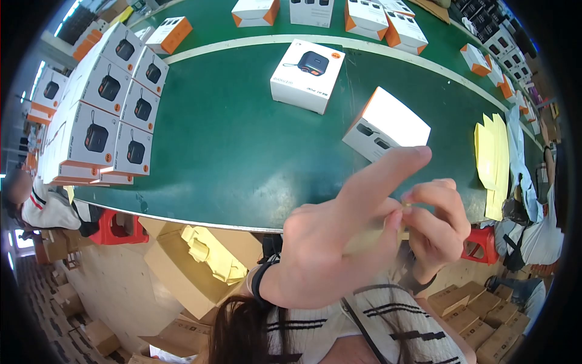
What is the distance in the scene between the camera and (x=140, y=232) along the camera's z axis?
1012 mm

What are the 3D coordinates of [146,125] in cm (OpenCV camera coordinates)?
(-31.0, -13.5, 31.8)

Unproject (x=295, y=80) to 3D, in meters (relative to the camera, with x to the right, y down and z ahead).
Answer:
(0.018, -0.164, 0.259)

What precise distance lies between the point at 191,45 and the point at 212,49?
110 mm

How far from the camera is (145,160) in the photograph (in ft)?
1.081

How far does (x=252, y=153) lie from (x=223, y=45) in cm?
29.8

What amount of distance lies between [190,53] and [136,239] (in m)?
1.293

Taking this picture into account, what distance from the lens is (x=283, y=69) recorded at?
0.261m

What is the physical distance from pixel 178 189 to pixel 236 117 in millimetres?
181

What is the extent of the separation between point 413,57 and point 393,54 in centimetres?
7.0

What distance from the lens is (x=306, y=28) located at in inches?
13.31

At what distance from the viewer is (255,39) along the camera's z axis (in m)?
0.336

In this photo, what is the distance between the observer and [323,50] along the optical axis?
25.9cm

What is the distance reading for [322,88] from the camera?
0.843 ft

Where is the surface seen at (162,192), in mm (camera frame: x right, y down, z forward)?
(-260, 15, 338)

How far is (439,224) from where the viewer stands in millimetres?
93

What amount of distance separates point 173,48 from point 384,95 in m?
0.556

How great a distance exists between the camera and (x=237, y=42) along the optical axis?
337mm
